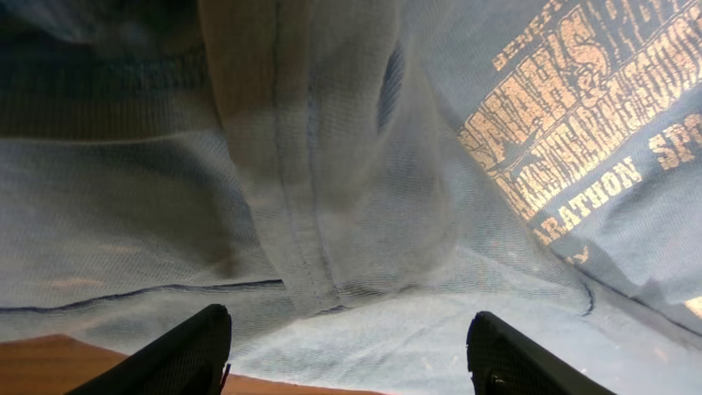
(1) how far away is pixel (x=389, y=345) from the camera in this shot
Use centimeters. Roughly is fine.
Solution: 15
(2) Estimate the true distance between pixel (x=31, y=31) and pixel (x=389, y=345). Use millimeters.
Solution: 147
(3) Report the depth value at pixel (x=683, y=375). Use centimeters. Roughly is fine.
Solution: 21
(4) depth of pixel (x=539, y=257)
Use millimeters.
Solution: 120
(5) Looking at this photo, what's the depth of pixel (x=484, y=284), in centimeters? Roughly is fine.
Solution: 13
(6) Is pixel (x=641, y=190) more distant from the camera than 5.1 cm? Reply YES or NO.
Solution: YES
